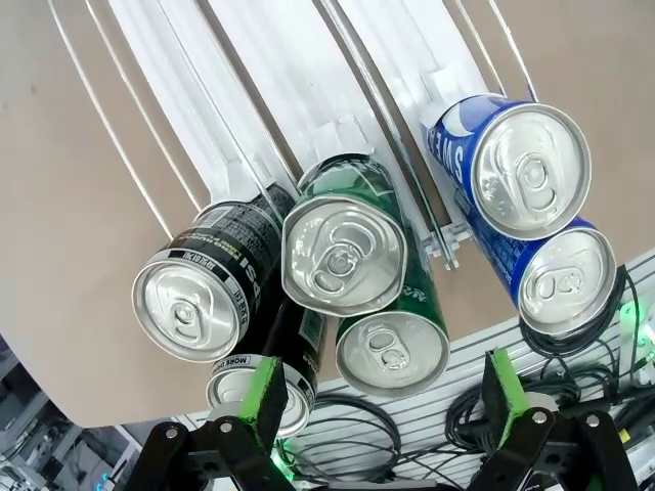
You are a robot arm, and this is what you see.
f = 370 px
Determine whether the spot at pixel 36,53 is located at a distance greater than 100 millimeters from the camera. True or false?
true
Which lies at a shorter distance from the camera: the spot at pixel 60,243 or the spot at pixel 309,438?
spot at pixel 60,243
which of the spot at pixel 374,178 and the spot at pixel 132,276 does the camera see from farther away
spot at pixel 132,276
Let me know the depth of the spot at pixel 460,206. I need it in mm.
248
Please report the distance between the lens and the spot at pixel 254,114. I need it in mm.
251
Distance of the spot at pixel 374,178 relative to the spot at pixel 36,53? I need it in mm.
359
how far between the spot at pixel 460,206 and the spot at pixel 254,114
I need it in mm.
160
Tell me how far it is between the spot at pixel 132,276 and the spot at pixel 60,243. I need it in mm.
101
